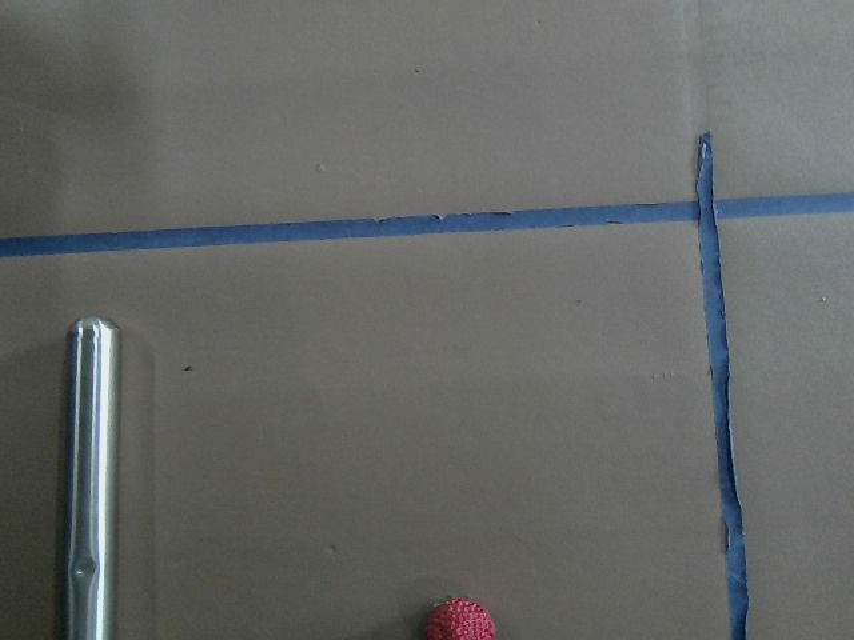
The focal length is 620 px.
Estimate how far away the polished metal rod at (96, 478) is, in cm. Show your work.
True size ≈ 2.2 cm
Edges: (65, 478), (114, 479)
Size in pixels = √((114 − 65)² + (479 − 478)²) = 49 px
Depth = focal length × true size ÷ size in pixels = 620 × 2.2 ÷ 49 = 27.8 cm
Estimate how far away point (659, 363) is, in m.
0.305
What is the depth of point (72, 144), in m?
0.321
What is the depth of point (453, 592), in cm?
29.9
